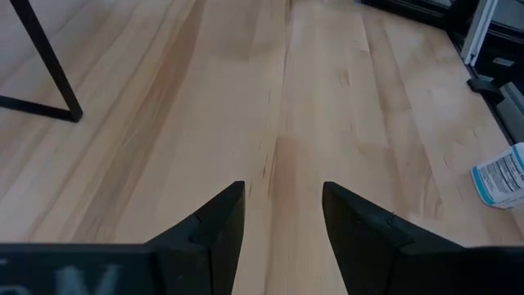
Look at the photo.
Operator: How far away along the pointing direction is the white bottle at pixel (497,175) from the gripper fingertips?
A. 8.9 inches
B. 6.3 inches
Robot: B
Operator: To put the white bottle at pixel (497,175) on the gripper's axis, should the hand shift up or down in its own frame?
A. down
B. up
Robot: A
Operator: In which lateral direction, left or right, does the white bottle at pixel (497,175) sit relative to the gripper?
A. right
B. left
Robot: A
